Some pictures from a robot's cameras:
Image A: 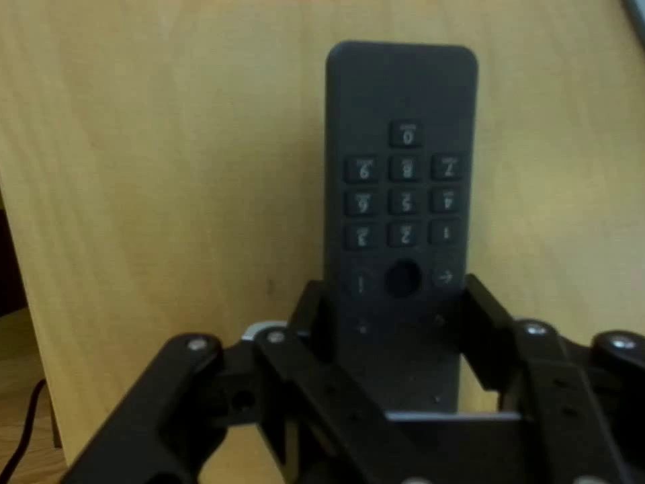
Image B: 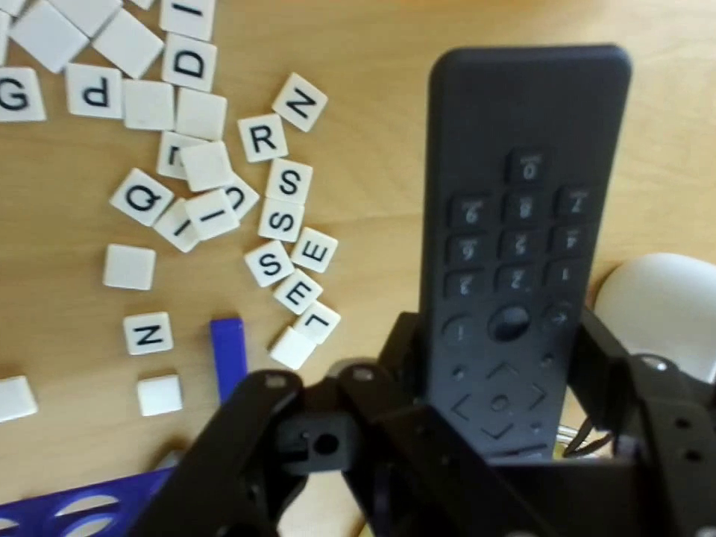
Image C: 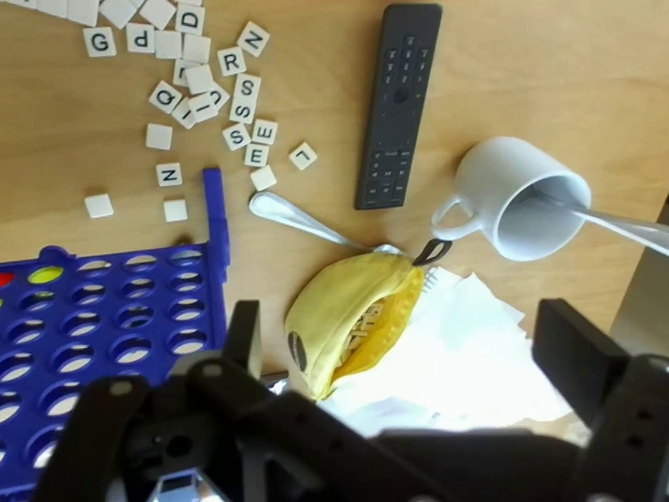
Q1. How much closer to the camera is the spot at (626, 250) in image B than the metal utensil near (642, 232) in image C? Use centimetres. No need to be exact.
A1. 6 centimetres

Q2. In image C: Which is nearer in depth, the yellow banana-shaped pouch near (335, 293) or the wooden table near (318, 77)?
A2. the wooden table

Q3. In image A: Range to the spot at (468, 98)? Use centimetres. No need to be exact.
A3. about 15 centimetres

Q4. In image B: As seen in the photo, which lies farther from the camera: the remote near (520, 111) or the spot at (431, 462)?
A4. the remote near (520, 111)

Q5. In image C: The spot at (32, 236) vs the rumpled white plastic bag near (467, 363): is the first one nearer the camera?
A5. yes

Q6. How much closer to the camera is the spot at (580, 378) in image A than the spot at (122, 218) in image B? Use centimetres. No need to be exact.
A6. 15 centimetres

